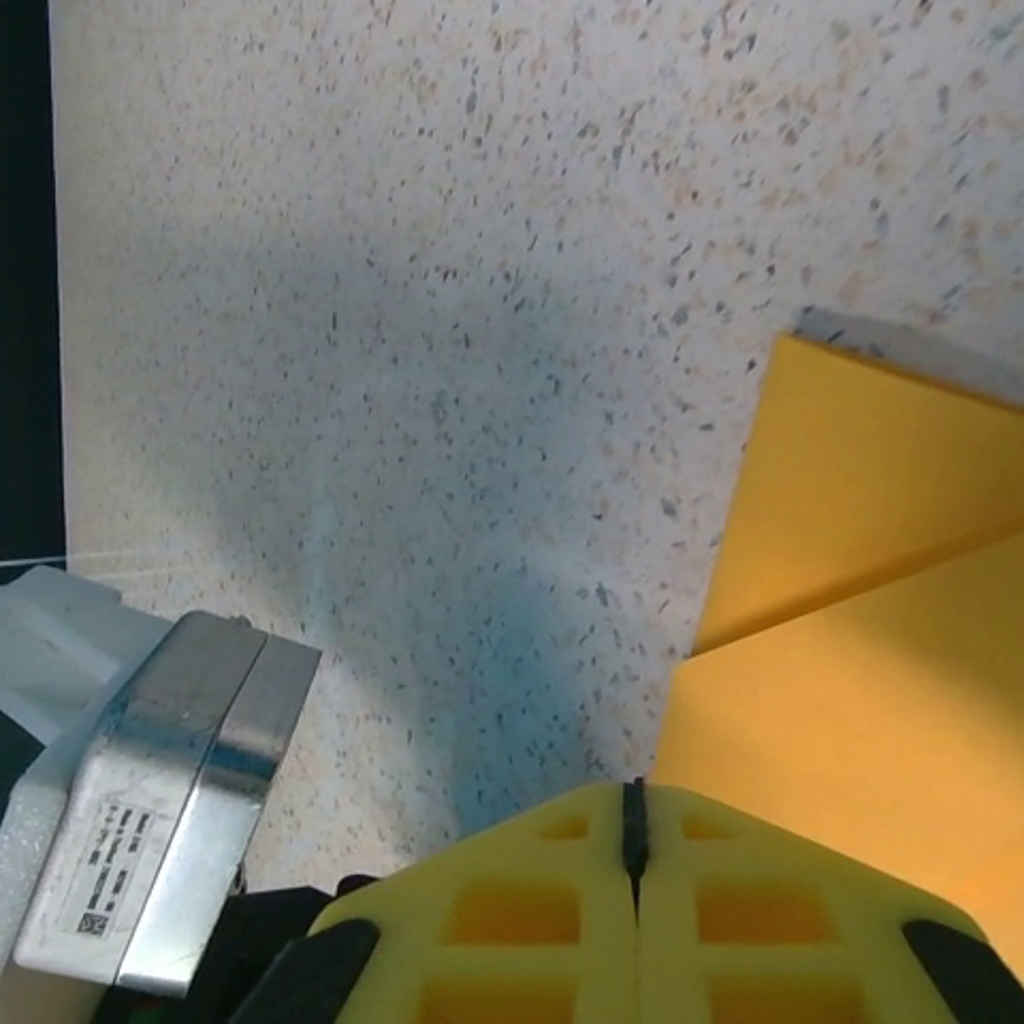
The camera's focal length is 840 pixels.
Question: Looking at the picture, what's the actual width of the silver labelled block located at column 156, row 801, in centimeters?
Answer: roughly 2.4 centimeters

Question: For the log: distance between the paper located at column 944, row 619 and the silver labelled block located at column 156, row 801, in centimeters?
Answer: roughly 11.2 centimeters

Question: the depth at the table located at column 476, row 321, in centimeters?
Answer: roughly 19.8 centimeters

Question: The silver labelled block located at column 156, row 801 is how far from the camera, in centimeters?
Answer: roughly 11.3 centimeters

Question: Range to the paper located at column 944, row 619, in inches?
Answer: roughly 4.6 inches

